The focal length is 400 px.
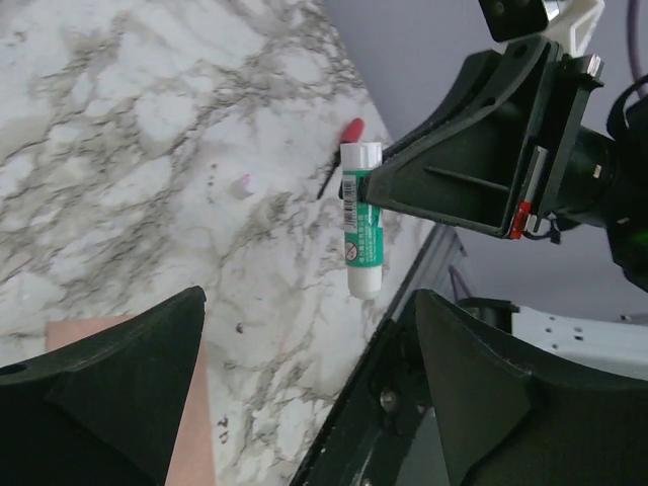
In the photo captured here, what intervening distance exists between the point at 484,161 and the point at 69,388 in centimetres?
20.6

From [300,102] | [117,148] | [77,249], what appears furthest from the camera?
[300,102]

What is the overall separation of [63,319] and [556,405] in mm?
291

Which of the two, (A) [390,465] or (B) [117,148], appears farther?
(A) [390,465]

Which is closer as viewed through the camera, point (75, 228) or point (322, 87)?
point (75, 228)

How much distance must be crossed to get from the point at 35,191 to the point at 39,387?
260 mm

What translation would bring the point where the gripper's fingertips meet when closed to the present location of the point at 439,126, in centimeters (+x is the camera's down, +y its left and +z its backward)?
(-8.7, -7.0, -7.3)

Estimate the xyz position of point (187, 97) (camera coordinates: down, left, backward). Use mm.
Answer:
(-145, 135, -380)

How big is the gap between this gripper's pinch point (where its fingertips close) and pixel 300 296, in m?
0.284

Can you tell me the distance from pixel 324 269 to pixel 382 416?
0.192m

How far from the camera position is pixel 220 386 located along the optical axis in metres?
0.334

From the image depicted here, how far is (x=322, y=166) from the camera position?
0.514 meters

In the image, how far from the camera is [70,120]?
0.294m

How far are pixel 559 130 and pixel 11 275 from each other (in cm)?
32.9

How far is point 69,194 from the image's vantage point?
281 mm

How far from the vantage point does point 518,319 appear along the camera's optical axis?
0.443m

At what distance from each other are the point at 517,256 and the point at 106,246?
26.90 inches

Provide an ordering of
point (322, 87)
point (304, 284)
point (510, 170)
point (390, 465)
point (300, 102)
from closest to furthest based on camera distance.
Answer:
1. point (510, 170)
2. point (304, 284)
3. point (390, 465)
4. point (300, 102)
5. point (322, 87)

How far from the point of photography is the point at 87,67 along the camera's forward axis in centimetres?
31.3

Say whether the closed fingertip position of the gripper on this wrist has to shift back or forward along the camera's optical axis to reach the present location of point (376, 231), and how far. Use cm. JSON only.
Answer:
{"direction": "forward", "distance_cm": 4.8}

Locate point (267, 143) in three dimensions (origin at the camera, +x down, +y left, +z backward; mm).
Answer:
(-118, 67, -448)

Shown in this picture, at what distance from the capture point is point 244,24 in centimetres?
46.8

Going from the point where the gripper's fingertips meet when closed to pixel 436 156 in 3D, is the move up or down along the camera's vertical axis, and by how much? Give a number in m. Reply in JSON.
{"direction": "up", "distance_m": 0.065}

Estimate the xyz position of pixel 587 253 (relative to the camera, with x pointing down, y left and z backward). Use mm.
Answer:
(10, -447, -675)

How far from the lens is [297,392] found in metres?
0.395

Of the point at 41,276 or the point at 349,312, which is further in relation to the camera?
the point at 349,312

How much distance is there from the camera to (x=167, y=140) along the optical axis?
352 mm
